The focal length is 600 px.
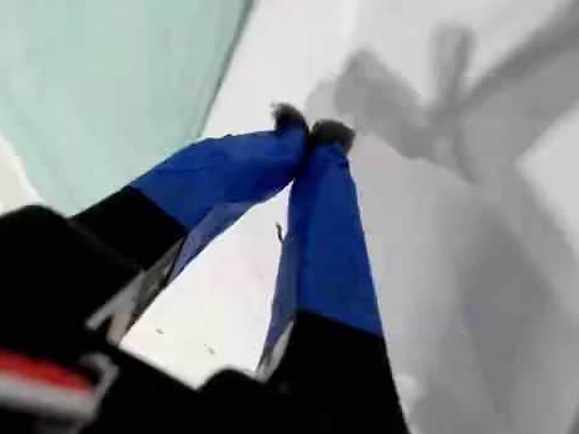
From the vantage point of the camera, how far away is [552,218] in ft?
0.470

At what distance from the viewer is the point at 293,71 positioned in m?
0.173

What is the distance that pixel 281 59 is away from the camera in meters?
0.174

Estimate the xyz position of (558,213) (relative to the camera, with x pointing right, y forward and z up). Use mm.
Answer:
(63, 142, 1)

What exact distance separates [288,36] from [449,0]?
0.050 metres

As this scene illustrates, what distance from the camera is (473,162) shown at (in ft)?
0.501

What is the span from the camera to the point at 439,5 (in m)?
0.141

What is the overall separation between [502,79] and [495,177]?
0.98 inches

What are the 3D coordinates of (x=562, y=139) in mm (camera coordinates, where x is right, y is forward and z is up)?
(61, 135, 17)

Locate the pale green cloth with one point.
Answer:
[94,21]

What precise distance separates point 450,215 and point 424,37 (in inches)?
1.85

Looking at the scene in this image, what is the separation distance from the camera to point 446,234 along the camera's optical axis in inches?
6.41

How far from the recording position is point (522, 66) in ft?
0.441

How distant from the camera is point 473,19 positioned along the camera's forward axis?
137mm

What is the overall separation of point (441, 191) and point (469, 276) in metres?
0.024
